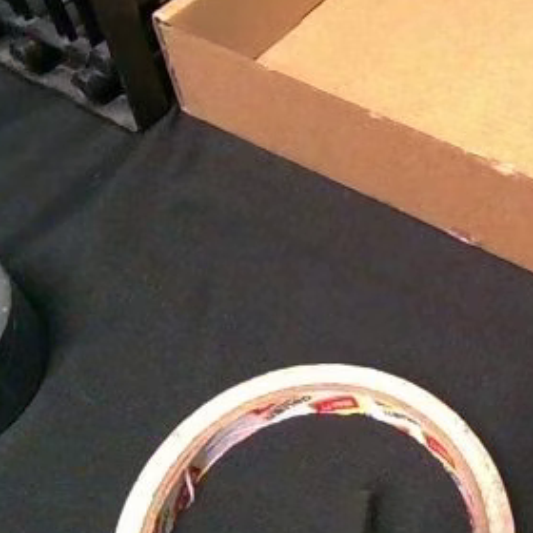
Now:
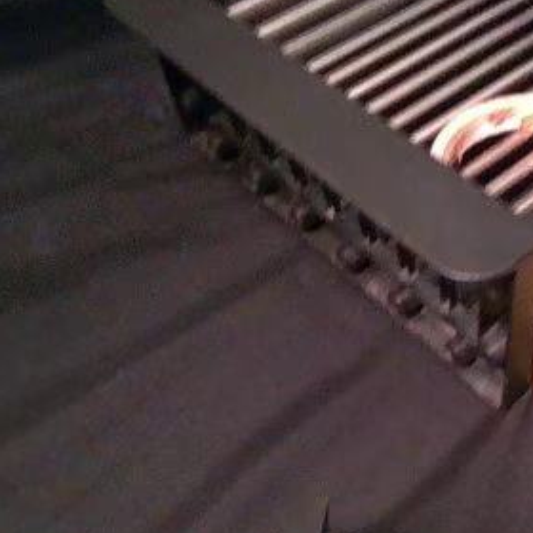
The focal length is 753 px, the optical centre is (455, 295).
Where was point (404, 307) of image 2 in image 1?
[32, 60]
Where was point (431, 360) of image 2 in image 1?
[65, 106]
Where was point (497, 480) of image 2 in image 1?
[137, 192]
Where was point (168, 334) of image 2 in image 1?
out of view
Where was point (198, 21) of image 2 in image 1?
out of view
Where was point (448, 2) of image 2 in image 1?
out of view
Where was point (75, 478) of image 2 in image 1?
out of view
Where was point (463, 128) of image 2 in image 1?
out of view
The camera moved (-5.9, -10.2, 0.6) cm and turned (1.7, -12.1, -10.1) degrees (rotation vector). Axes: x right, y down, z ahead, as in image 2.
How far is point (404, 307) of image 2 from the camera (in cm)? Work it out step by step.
Same point in image 1: (32, 60)
Lens distortion: too large to triangulate
Estimated depth ≈ 29.0 cm
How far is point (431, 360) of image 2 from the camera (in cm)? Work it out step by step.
Same point in image 1: (65, 106)
Lens distortion: small
Corrected for the turn = (65, 106) rotated by (-1.7, 12.1, 10.1) degrees = (284, 96)
Parallax in y = 96 - 360 = -264 px
Pixels from centre = 96 - 295 = -199 px
Depth = (focal length × move down - pixels from centre × move ahead) / parallax = (753 × (-10.2) - (-199) × 0.6) / (-264) = (-7680.6 - (-119.4)) / (-264) = -7561.2 / (-264) = 28.6 cm
